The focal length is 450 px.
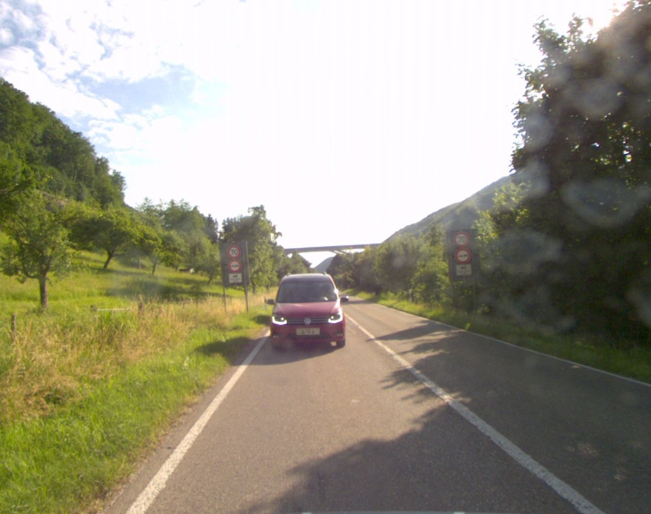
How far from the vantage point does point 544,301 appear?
1233 centimetres

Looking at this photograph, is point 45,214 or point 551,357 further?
point 45,214

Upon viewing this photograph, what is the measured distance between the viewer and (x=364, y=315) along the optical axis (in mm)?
21621

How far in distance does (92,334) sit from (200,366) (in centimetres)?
308

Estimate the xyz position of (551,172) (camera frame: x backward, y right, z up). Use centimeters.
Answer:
(-1042, 501, 183)

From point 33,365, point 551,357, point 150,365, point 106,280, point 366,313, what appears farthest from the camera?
point 106,280

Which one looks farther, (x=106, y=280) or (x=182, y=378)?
(x=106, y=280)

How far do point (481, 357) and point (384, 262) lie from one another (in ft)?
102

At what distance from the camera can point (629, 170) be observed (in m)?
9.43

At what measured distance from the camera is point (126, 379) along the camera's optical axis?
717 centimetres

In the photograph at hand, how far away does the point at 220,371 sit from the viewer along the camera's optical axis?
807cm

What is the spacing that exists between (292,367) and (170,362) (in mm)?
2480

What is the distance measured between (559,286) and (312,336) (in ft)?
22.9

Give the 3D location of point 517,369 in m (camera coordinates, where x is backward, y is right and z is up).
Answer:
(-8.10, 3.42, -2.03)

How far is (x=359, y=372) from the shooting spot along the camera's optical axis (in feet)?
26.9

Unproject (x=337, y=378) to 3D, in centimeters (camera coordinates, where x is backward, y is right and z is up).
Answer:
(-766, 19, -211)

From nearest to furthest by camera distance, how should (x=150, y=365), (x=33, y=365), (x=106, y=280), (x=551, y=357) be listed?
(x=33, y=365) → (x=150, y=365) → (x=551, y=357) → (x=106, y=280)

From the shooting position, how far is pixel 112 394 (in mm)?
6163

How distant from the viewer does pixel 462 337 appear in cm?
1278

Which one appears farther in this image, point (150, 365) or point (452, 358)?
point (452, 358)

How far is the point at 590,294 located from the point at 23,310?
2189 centimetres

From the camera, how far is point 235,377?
26.4ft

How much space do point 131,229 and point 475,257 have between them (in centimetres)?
3248
